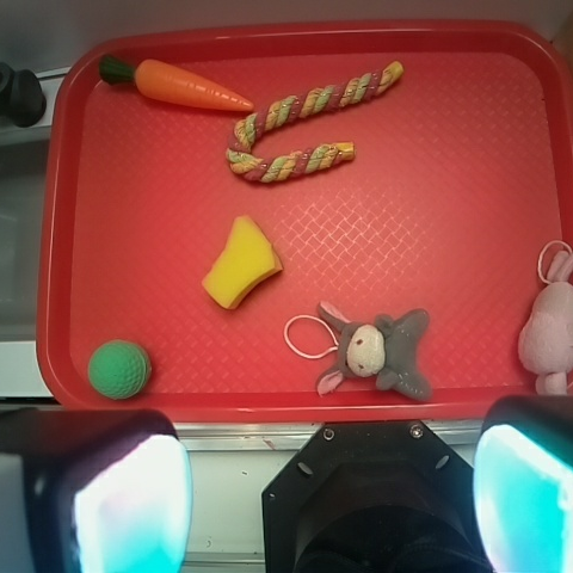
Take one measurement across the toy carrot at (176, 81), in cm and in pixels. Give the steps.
Actual size ≈ 3.2 cm
Endpoints: (171, 102), (180, 68)
Size in the image = √((180 − 171)² + (102 − 68)²) = 35 px
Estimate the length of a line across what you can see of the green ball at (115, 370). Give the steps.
Actual size ≈ 4.6 cm
Endpoints: (88, 370), (151, 370)
Size in the image = 151 − 88 = 63 px
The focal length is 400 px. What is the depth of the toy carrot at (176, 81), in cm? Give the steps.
Distance from the camera = focal length × actual size / size in the image = 400 × 3.2 / 35 = 36.6 cm
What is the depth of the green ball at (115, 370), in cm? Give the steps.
Distance from the camera = focal length × actual size / size in the image = 400 × 4.6 / 63 = 29.2 cm
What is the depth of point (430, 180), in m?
0.357
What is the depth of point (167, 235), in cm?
34.7
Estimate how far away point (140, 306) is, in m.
0.340
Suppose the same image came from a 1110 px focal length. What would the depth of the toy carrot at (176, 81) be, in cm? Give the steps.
Distance from the camera = focal length × actual size / size in the image = 1110 × 3.2 / 35 = 101.5 cm
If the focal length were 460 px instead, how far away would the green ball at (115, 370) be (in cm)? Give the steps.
Distance from the camera = focal length × actual size / size in the image = 460 × 4.6 / 63 = 33.6 cm
